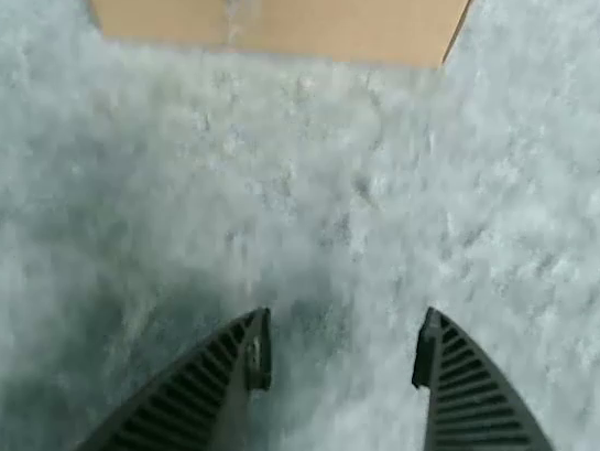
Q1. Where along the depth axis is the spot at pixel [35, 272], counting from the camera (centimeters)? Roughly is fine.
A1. 17 cm

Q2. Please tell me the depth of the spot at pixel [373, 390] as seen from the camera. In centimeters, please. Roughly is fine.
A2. 16 cm

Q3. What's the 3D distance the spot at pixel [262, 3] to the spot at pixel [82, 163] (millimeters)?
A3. 91 mm

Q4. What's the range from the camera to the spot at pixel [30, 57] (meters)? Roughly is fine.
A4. 0.21 m

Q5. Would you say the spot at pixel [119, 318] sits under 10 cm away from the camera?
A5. no

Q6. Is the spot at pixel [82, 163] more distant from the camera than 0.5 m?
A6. no

